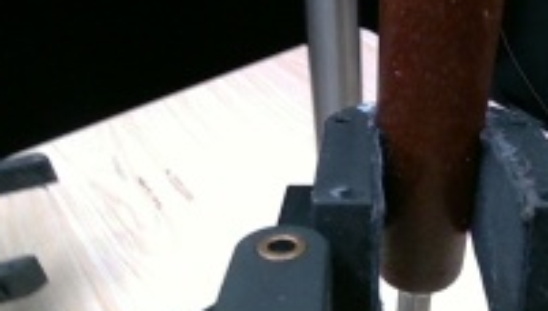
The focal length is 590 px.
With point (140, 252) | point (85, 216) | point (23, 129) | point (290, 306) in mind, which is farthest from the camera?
point (23, 129)

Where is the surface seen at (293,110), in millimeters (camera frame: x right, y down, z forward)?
(22, -47, 620)

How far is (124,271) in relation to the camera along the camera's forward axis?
48.3 cm

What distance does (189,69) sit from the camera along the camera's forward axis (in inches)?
50.38

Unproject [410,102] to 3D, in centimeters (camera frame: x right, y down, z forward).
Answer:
(2.0, -0.8, 8.5)

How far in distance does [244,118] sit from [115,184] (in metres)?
0.139

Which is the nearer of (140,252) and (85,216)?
(140,252)

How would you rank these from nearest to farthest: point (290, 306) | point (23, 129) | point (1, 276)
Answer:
point (290, 306), point (1, 276), point (23, 129)

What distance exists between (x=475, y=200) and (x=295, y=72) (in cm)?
59.0

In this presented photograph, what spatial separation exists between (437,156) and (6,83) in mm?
1122

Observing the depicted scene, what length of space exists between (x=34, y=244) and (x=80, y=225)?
0.036 metres

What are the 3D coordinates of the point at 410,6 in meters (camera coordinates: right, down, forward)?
(0.019, -0.020, 0.078)

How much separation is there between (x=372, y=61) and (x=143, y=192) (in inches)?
11.67

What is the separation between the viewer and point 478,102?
0.085 metres

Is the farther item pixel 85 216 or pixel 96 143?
pixel 96 143

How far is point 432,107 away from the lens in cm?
8.4

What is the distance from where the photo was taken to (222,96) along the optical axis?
0.653 meters

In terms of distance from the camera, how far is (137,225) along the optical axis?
0.519 m

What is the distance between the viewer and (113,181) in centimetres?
56.8

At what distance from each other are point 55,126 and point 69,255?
2.418 feet

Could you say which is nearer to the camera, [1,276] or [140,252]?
[1,276]

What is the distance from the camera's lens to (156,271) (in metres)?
0.478

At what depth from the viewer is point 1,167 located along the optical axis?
42.0cm
